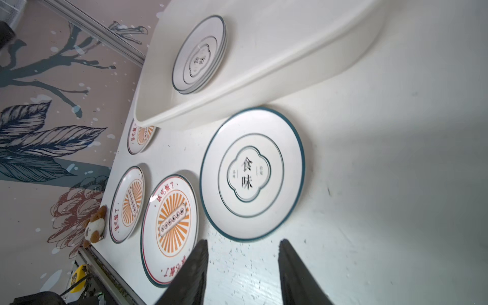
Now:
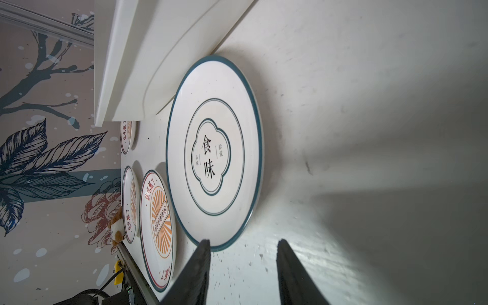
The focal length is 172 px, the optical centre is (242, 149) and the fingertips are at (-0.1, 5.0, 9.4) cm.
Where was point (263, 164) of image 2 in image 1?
[304, 185]
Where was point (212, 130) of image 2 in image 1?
[254, 154]
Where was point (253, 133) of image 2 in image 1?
[295, 165]
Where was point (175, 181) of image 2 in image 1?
[207, 187]
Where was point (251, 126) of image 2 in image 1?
[293, 160]
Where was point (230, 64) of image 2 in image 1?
[285, 118]
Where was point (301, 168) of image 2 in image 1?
[324, 191]
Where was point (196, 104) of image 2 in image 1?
[241, 133]
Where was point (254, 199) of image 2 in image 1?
[295, 205]
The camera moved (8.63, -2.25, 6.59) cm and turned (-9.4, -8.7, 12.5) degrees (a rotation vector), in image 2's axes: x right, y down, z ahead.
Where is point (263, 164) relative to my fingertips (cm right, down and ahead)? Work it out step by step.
Match in image 1: (304, 185)
Lens distortion: small
Corrected for the turn = (304, 185) rotated by (9.4, 8.7, -12.5) degrees = (338, 140)
Disparity in x = 338 - 263 = 75 px
Pixels from centre = 338 - 242 = 96 px
Depth = (focal length × move right - pixels from centre × move ahead) / disparity = (172 × 8.63 - 96 × 6.59) / 75 = (1484.36 - 632.64) / 75 = 851.72 / 75 = 11.4 cm
Right of the camera = (x - centre x) × depth / focal length = (263 - 242) × 11.4 / 172 = 1.4 cm
Down from the camera = (y - centre y) × depth / focal length = (164 - 149) × 11.4 / 172 = 1.0 cm
From the fingertips = (right, down, depth) - fingertips = (1.4, 1.0, 11.4) - (-0.1, 5.0, 9.4) = (1.5, -4.0, 2.0) cm
Between the fingers? no
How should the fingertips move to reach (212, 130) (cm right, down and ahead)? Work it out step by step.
Match in image 1: (254, 154)
Lens distortion: small
Corrected for the turn = (254, 154) rotated by (9.4, 8.7, -12.5) degrees = (279, 120)
Disparity in x = 279 - 212 = 67 px
Pixels from centre = 279 - 242 = 37 px
Depth = (focal length × move right - pixels from centre × move ahead) / disparity = (172 × 8.63 - 37 × 6.59) / 67 = (1484.36 - 243.83) / 67 = 1240.53 / 67 = 18.5 cm
Right of the camera = (x - centre x) × depth / focal length = (212 - 242) × 18.5 / 172 = -3.2 cm
Down from the camera = (y - centre y) × depth / focal length = (130 - 149) × 18.5 / 172 = -2.0 cm
From the fingertips = (right, down, depth) - fingertips = (-3.2, -2.0, 18.5) - (-0.1, 5.0, 9.4) = (-3.1, -7.0, 9.1) cm
Between the fingers? no
